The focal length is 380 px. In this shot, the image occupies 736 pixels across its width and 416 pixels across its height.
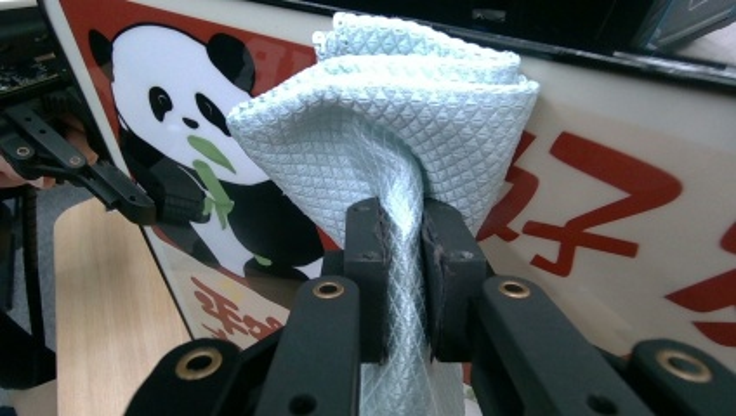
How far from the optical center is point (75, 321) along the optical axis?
0.370 m

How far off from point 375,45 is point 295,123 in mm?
25

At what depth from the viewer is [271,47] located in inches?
4.43

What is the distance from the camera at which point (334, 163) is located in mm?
96

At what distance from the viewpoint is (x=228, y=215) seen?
0.179 meters

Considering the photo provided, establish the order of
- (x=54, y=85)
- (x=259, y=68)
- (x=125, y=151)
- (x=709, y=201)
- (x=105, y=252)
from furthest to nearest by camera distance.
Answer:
(x=105, y=252)
(x=54, y=85)
(x=125, y=151)
(x=259, y=68)
(x=709, y=201)

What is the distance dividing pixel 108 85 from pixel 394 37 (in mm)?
152

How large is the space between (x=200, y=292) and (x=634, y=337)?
9.23 inches

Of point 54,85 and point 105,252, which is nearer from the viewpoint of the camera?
point 54,85

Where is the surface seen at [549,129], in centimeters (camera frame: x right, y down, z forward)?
(3.6, -1.6, 7.3)

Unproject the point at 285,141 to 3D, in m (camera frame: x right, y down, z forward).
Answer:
(-0.020, -0.017, 0.093)

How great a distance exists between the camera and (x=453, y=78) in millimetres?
77

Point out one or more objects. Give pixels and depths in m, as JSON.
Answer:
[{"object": "panda sign", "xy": [608, 156], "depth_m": 0.083}, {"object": "pale blue waffle-weave cloth", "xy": [391, 111], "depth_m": 0.081}]

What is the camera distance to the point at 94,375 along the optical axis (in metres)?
0.338

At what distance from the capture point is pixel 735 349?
9.2cm

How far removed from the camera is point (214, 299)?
0.799ft

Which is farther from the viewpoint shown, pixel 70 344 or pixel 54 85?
pixel 70 344
